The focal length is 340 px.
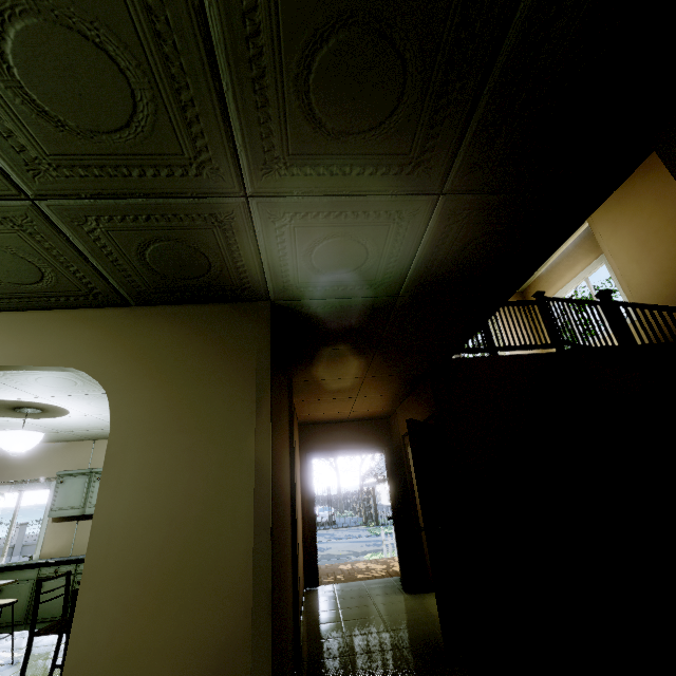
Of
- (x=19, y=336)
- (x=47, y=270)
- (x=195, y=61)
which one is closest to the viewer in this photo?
(x=195, y=61)

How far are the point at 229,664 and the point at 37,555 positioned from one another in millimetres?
6541

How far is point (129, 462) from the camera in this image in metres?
2.06

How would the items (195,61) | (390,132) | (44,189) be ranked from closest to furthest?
(195,61), (390,132), (44,189)

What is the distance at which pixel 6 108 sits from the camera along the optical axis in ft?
4.07

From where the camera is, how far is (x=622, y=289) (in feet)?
18.0

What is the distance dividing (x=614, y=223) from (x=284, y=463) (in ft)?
21.0

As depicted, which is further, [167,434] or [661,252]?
[661,252]

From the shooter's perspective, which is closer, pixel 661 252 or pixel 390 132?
pixel 390 132

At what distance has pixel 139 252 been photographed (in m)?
1.99

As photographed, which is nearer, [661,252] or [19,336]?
[19,336]

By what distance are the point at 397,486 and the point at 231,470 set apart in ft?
17.5

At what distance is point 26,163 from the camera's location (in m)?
1.44

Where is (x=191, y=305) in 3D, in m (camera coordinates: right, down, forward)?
(-1.10, -0.24, 2.54)

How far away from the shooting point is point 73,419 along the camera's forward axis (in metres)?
5.18

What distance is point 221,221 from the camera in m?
1.82

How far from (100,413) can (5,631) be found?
3.49 m

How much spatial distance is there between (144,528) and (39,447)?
666 cm

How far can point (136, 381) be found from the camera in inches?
89.3

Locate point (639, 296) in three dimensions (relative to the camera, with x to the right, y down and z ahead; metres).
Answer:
(4.66, -0.65, 5.23)

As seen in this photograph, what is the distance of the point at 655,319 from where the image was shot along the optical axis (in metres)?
3.62

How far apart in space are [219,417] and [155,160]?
4.87ft

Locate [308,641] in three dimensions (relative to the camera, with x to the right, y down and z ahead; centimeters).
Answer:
(-32, 331, 369)
